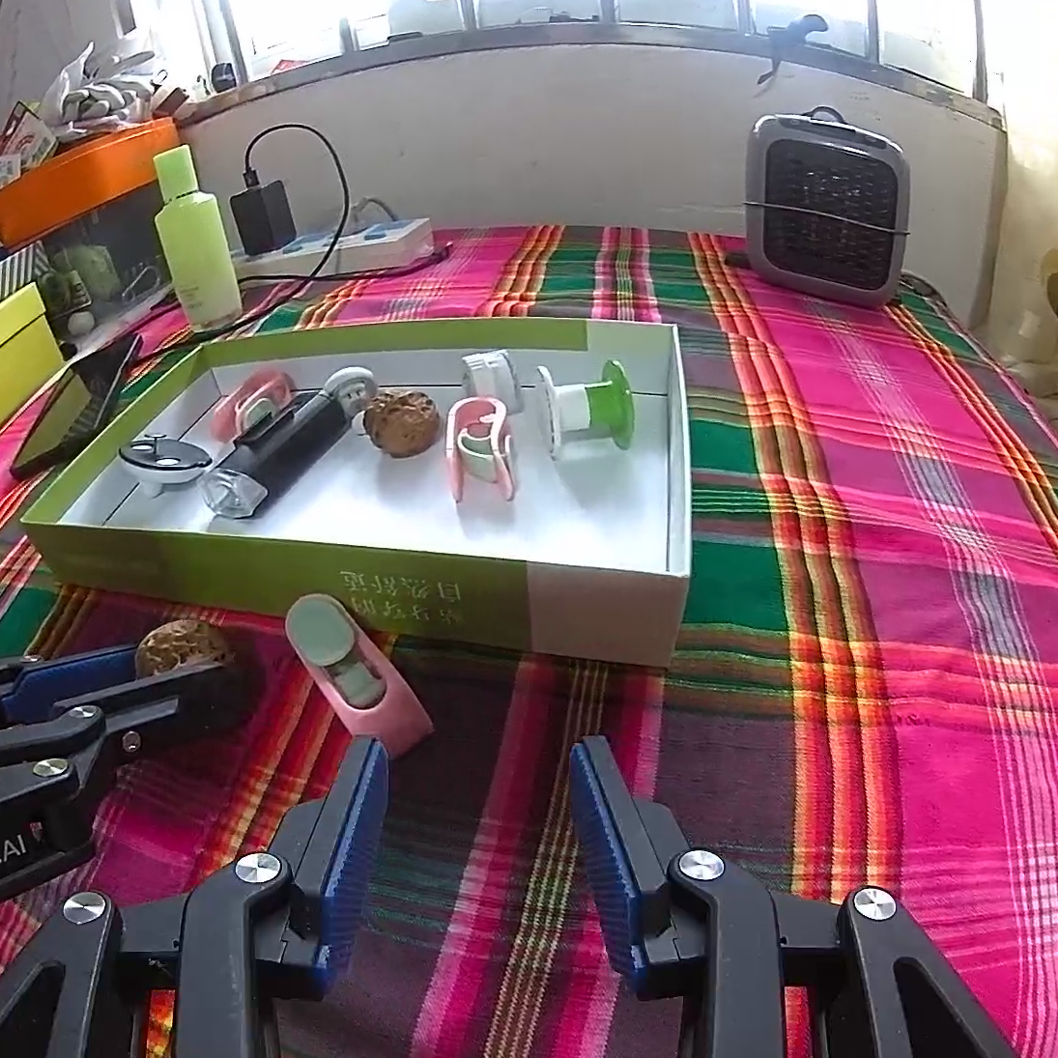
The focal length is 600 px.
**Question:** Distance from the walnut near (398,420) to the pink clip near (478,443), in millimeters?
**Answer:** About 33 millimeters.

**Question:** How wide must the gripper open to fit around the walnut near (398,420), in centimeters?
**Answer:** About 2.9 centimeters.

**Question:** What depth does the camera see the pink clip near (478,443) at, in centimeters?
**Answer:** About 21.0 centimeters.

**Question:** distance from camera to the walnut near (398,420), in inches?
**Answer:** About 8.5 inches.

